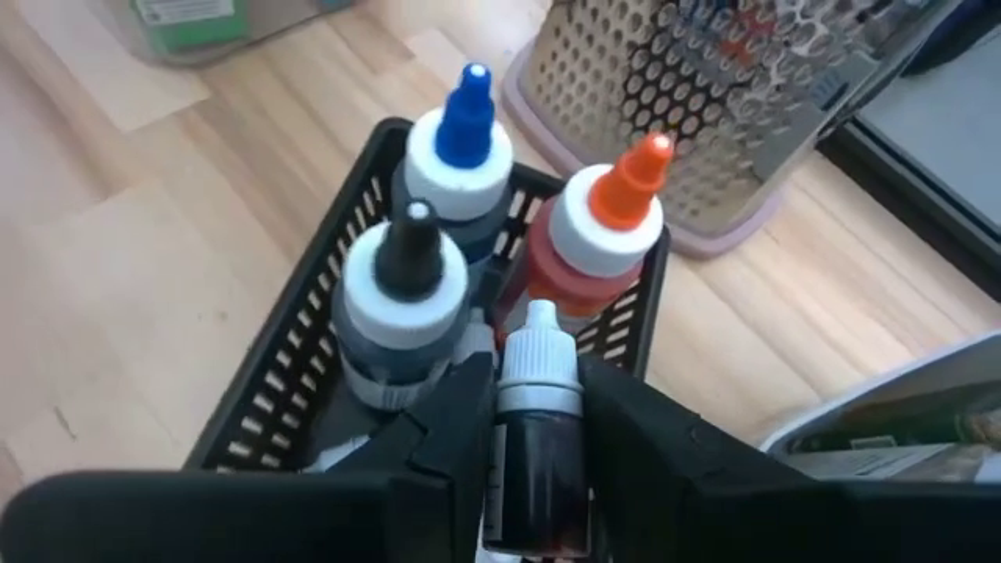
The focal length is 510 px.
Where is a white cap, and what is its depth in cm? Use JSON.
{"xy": [602, 251], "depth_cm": 12.7}
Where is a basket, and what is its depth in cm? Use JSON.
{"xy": [279, 393], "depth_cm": 15.7}
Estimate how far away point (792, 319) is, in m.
0.250
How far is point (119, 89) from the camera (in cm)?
22.7
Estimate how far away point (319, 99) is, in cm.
24.6
